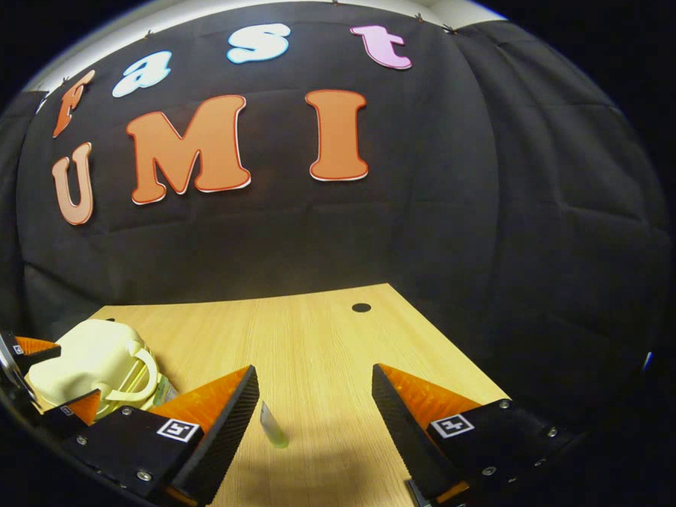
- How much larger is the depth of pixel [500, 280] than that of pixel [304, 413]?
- 28.7 cm
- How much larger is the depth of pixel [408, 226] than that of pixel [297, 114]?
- 18.2 cm
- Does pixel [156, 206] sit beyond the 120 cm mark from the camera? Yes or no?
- No
